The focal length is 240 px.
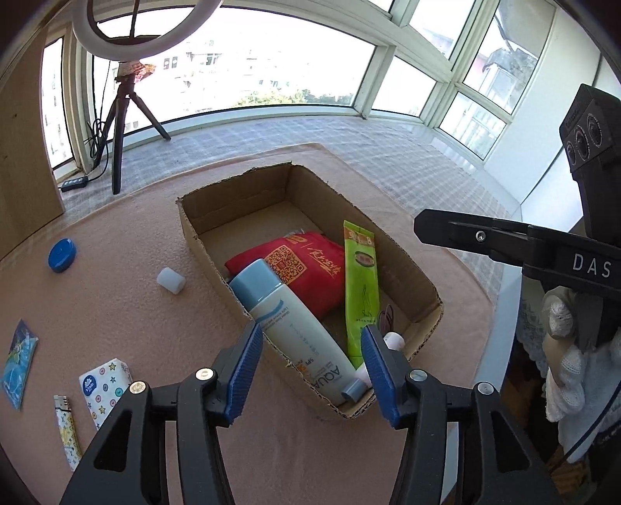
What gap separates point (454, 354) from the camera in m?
0.27

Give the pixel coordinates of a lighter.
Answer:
(68, 435)

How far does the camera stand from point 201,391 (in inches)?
2.51

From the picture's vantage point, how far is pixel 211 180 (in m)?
0.34

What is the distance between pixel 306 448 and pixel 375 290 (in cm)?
17.0

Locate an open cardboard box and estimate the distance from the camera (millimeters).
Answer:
(404,253), 252 millimeters

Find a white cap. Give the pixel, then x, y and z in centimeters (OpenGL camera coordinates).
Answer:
(171, 280), at (-14.7, -1.6, -22.0)

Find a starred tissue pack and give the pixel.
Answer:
[107, 385]

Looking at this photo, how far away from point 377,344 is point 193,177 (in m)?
0.37

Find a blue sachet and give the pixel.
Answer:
[19, 363]

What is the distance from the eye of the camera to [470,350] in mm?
276

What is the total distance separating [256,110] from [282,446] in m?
0.70

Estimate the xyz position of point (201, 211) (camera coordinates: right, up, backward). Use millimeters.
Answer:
(-128, 62, -251)

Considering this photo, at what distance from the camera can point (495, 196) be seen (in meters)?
0.80

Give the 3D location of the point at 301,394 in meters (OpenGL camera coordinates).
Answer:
(-0.009, -0.108, -0.181)

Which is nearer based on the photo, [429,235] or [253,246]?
[429,235]

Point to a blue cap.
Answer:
[62, 256]

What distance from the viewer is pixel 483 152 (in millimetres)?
1087

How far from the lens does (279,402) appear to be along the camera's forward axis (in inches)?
7.46

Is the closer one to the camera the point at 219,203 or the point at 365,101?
the point at 219,203

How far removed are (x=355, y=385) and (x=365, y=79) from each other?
0.96m

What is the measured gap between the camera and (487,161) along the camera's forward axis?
105.4cm

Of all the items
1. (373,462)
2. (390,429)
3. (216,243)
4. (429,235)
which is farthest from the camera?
(216,243)
